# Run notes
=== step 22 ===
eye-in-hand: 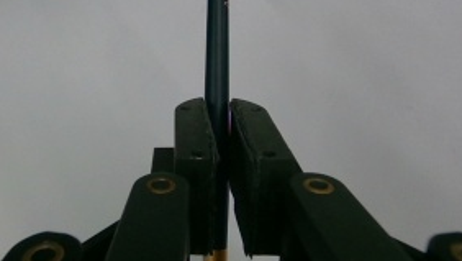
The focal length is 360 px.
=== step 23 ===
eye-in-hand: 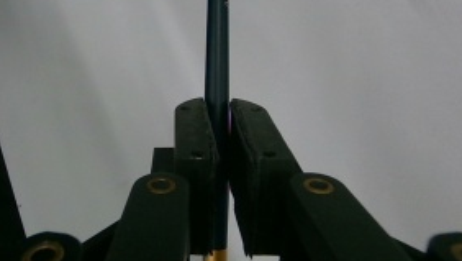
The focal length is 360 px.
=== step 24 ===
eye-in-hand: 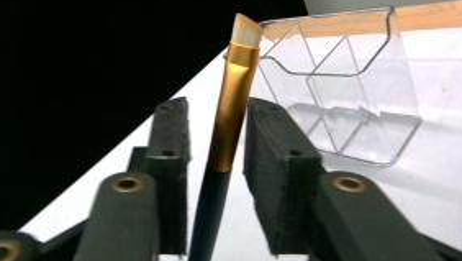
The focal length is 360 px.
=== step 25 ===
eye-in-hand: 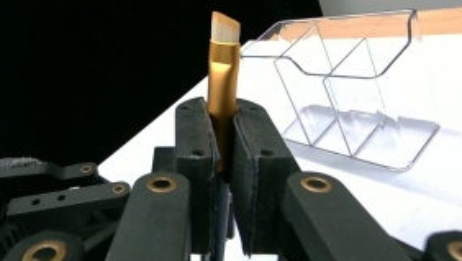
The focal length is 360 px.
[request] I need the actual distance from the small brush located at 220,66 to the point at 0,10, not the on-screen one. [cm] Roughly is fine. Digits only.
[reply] 97
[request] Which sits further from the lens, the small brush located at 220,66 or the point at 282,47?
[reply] point at 282,47
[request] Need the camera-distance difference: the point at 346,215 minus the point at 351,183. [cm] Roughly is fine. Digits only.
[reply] -23
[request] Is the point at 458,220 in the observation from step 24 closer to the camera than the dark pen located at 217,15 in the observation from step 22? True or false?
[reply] false
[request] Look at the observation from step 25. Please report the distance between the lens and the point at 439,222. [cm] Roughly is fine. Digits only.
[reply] 24
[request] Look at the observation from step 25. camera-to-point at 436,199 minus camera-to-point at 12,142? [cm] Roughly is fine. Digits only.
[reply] -64
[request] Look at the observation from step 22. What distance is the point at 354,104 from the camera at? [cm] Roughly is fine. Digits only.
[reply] 22
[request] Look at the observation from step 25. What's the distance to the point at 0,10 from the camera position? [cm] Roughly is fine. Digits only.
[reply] 82
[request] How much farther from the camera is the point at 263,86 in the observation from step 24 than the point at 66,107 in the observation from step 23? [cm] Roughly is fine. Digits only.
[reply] 8
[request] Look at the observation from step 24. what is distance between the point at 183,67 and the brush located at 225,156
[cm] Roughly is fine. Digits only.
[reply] 113
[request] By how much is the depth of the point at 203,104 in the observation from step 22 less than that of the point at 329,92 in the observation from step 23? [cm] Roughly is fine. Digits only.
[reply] 15
